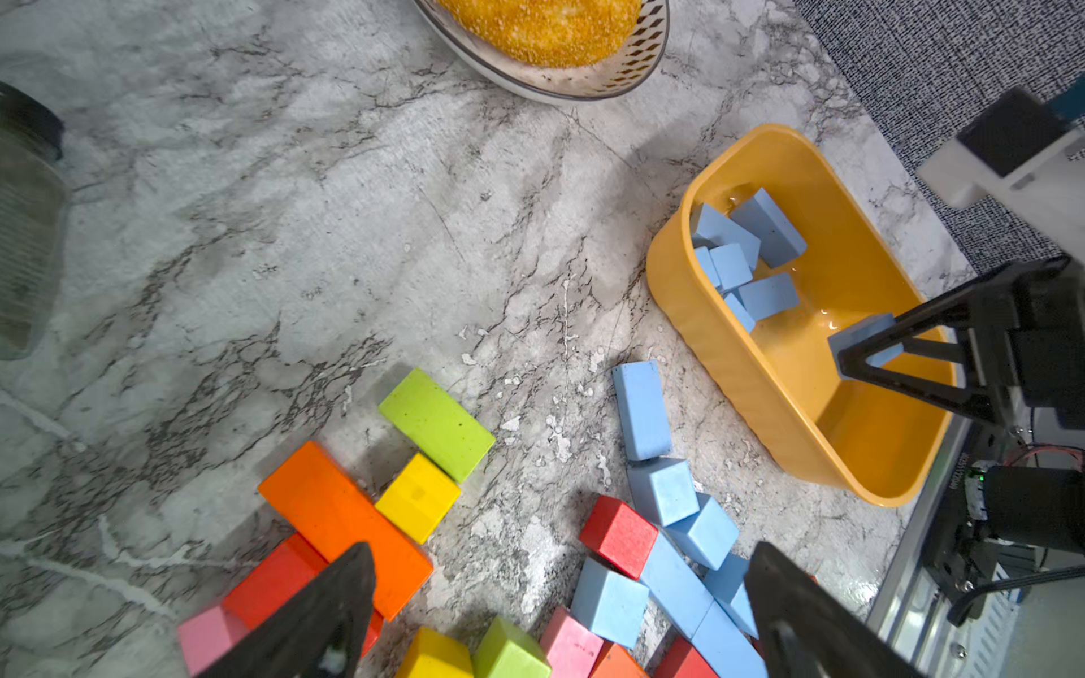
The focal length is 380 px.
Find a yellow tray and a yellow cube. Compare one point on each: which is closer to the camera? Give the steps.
Yellow tray: at (845, 434), depth ≈ 30.5 cm
Yellow cube: at (420, 498), depth ≈ 18.1 cm
Compare the depths: 18.1 < 30.5
Closer to the camera: yellow cube
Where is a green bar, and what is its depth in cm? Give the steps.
Location: (420, 408)
Edge pixels: (397, 387), (478, 462)
Apparent span = √((478 - 397)² + (462 - 387)²) = 110 px
Physical span ≈ 5.7 cm
Distance = focal length · physical span / apparent span = 380 · 5.7 / 110 = 19.7 cm
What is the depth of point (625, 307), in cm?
27.2
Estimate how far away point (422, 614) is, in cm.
19.7
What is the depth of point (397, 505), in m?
0.18
